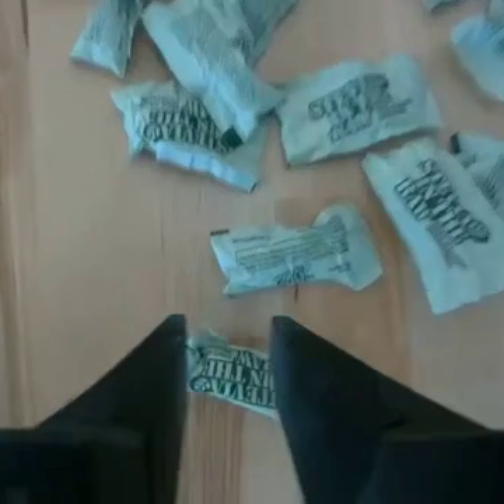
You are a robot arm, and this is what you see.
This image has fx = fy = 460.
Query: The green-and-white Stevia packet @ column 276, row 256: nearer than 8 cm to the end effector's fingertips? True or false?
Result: True.
